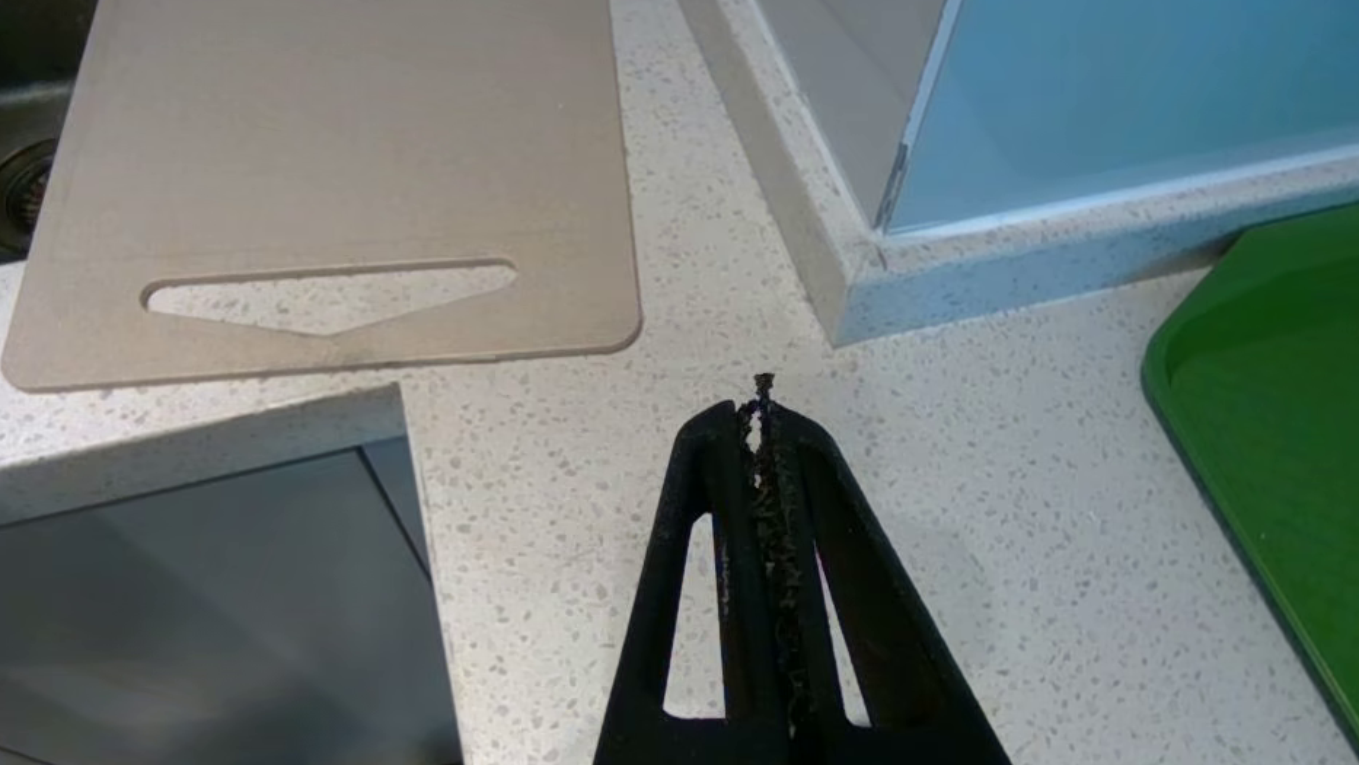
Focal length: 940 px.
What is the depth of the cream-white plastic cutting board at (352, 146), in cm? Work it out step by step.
Physical size ≈ 24.0 cm
Edge pixels: (54, 167), (619, 128)
Apparent size = √((619 − 54)² + (167 − 128)²) = 566 px
Distance from the camera = focal length × physical size ÷ apparent size = 940 × 24.0 ÷ 566 = 39.9 cm
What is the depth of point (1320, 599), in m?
0.32
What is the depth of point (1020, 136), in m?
0.31
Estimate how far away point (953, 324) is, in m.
0.38
